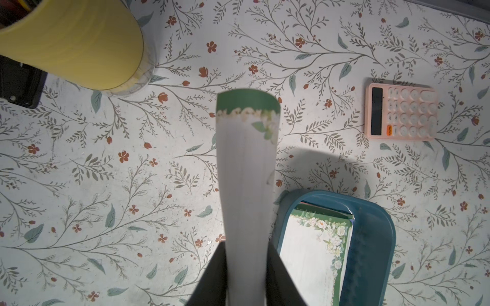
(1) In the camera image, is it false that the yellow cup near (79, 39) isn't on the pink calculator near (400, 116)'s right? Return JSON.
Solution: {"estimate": "no"}
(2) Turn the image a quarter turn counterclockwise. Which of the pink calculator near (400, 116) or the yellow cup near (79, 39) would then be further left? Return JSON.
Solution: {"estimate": "the yellow cup"}
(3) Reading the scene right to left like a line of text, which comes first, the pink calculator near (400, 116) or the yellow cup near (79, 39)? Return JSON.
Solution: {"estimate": "the pink calculator"}
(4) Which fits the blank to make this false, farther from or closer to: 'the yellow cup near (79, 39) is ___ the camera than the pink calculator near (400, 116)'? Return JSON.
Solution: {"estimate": "farther from"}
